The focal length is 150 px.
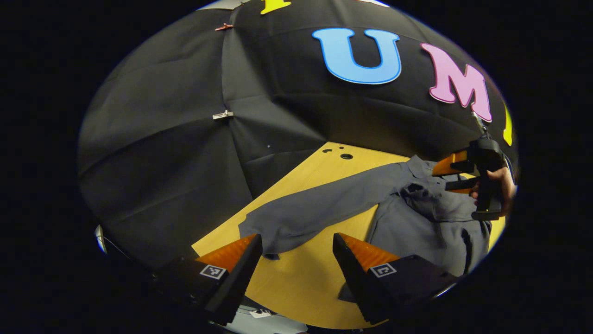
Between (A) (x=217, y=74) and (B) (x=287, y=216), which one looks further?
(A) (x=217, y=74)

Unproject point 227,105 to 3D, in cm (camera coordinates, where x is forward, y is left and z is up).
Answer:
(56.4, 30.9, 33.1)

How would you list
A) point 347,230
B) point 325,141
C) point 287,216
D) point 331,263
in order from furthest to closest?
1. point 325,141
2. point 287,216
3. point 347,230
4. point 331,263

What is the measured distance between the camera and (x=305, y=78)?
51.6cm

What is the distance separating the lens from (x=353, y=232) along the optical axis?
0.267 meters

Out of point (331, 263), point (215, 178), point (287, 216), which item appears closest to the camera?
point (331, 263)

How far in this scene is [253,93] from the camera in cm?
60.5

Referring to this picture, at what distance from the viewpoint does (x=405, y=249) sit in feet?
0.618

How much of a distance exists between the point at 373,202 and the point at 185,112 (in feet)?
2.448

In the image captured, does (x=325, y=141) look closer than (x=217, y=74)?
No

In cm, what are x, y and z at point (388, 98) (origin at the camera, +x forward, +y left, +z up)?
(40.8, -34.2, 29.9)

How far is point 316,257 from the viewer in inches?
8.88

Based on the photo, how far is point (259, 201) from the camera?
15.36 inches

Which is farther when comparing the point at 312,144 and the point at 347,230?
the point at 312,144

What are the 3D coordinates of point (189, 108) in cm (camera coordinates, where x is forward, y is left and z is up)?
(44.6, 43.7, 28.6)

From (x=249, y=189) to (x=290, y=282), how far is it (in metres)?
0.661

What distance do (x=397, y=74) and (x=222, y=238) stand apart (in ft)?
2.466

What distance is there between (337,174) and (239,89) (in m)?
0.602

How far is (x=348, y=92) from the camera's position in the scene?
0.481 meters

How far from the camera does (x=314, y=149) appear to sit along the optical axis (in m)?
0.787

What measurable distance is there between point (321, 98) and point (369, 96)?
0.209 metres

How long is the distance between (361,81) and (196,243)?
745mm

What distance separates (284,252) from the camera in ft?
0.793
